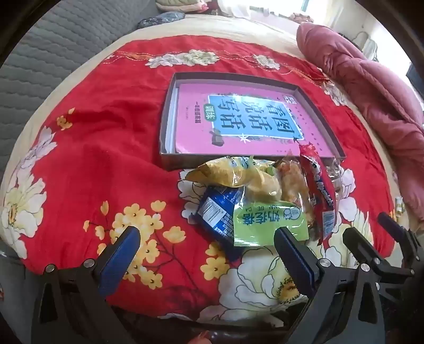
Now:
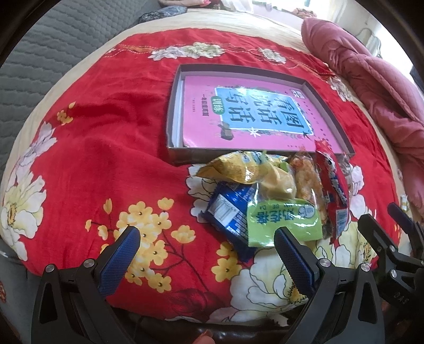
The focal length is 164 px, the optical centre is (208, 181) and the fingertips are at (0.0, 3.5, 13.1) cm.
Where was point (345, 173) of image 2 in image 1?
[334, 176]
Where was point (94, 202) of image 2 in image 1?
[91, 204]
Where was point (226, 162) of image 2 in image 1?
[212, 167]
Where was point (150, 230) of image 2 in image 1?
[144, 230]
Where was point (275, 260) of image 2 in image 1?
[263, 260]
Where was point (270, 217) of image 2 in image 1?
[256, 218]
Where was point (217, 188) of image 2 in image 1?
[206, 191]
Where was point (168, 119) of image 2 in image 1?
[162, 126]
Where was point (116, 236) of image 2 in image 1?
[112, 236]
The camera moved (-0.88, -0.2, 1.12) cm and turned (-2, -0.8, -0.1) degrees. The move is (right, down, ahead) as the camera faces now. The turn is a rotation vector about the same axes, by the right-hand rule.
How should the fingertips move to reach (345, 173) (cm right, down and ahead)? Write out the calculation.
Match in image 1: (334, 176)
Lens distortion: too large to triangulate
Depth ≈ 16.8 cm
Right of the camera ≈ 19.0 cm
Down from the camera ≈ -1.1 cm
Offset = (right, down, depth) − fingertips = (19.0, -1.1, 16.8) − (0.0, 3.5, 13.1) = (19.0, -4.6, 3.7) cm
Between the fingers? no
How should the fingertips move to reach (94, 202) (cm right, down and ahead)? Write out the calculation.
Match in image 1: (91, 204)
Lens distortion: too large to triangulate
Depth ≈ 16.3 cm
Right of the camera ≈ -13.9 cm
Down from the camera ≈ 2.5 cm
Offset = (right, down, depth) − fingertips = (-13.9, 2.5, 16.3) − (0.0, 3.5, 13.1) = (-13.9, -1.0, 3.2) cm
Between the fingers? no
